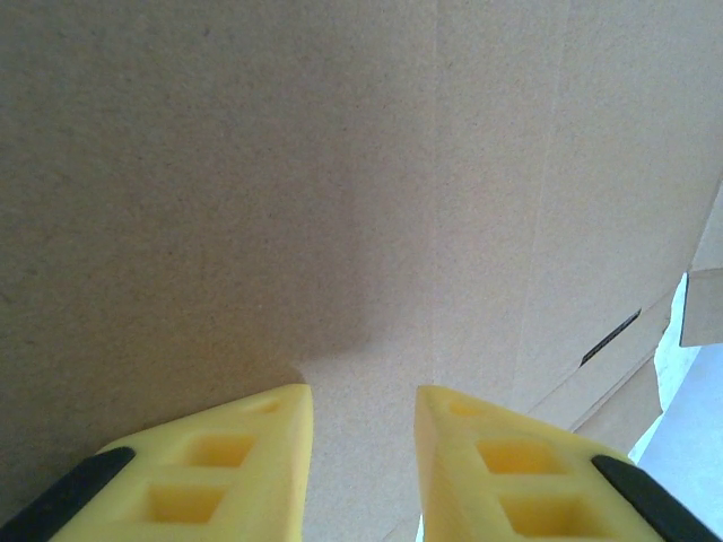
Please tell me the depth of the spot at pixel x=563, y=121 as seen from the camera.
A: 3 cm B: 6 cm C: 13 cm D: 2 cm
C
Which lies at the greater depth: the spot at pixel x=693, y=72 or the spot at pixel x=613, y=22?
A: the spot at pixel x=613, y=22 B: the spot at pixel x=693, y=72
B
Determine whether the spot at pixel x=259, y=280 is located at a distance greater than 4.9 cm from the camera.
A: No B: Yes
B
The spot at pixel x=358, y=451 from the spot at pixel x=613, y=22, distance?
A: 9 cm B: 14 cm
B
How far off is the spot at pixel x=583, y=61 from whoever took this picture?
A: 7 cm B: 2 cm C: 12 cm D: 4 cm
C
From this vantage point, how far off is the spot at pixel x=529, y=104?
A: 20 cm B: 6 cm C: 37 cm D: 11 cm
D
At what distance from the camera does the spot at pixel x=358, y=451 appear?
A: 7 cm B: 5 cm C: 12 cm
C
